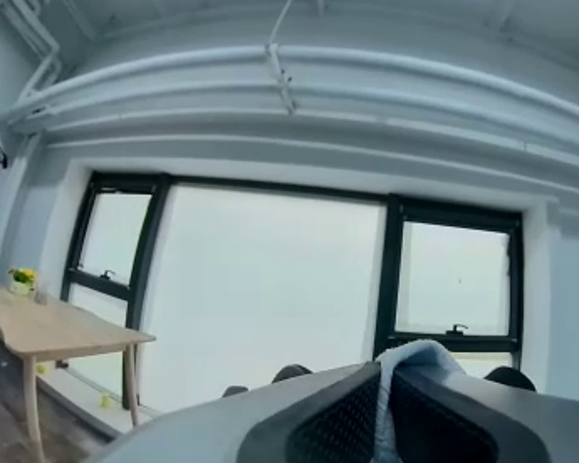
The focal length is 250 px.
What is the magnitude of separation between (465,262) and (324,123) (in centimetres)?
119.7

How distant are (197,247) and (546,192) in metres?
2.270

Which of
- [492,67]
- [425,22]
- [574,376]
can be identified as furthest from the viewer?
[425,22]

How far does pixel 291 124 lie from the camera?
1.422m

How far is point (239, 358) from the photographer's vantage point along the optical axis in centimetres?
151.6

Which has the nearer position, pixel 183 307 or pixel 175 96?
pixel 175 96

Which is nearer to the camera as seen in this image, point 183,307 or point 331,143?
point 331,143

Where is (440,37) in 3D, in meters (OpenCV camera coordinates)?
(0.943, -1.399, 1.301)

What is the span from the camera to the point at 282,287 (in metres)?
1.556

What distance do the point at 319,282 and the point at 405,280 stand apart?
0.519 metres

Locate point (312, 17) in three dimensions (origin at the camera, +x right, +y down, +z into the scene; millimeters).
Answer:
(63, -1567, 1573)

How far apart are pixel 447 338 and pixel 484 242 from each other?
2.194ft

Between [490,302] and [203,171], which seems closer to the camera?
[490,302]

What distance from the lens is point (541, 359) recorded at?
0.801m

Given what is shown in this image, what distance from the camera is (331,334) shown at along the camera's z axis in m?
1.416

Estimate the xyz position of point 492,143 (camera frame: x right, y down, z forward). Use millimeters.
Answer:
(1049, -500, 1022)

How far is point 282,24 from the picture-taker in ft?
5.272

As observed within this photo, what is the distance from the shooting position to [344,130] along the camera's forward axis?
4.410 feet

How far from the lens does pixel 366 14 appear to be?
1488 mm

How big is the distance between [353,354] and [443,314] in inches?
23.52

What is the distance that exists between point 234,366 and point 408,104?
1.737 m

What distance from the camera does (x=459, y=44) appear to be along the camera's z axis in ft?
4.122

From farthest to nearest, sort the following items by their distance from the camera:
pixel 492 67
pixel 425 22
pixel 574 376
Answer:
pixel 425 22 → pixel 492 67 → pixel 574 376
